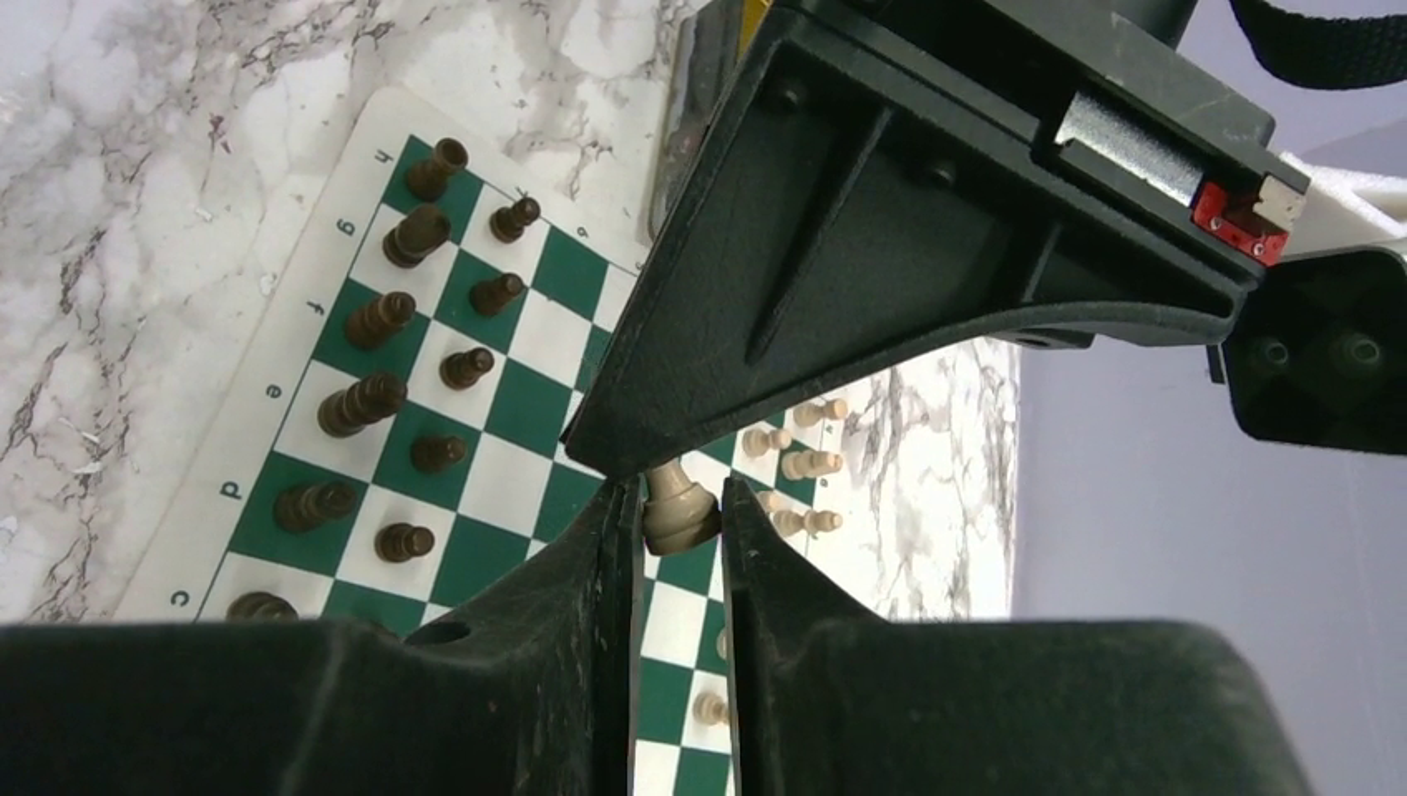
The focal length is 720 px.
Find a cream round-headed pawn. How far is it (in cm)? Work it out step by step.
Pixel: (681, 521)
Edge pixels: (662, 465), (690, 547)
Span in pixels = √((690 - 662)² + (547 - 465)²) = 87 px
Actual span ≈ 1.6 cm
Distance from the camera = focal length × actual span / span in pixels = 720 × 1.6 / 87 = 13.2 cm
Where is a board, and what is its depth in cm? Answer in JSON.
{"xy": [495, 506], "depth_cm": 31.3}
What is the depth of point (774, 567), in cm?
9.4
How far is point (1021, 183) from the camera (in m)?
0.120
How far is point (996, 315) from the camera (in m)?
0.127
